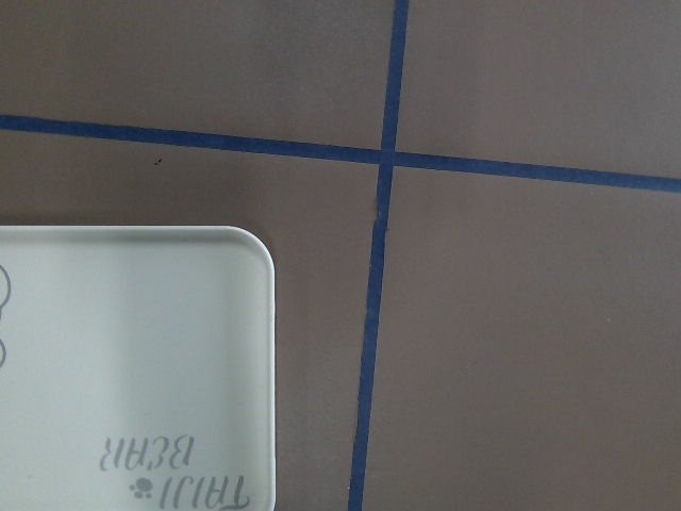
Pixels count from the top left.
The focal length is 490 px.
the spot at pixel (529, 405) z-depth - 363 millimetres.
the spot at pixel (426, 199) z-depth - 352 millimetres.
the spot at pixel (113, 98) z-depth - 337 millimetres.
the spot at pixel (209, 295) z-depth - 344 millimetres.
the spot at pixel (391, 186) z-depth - 350 millimetres.
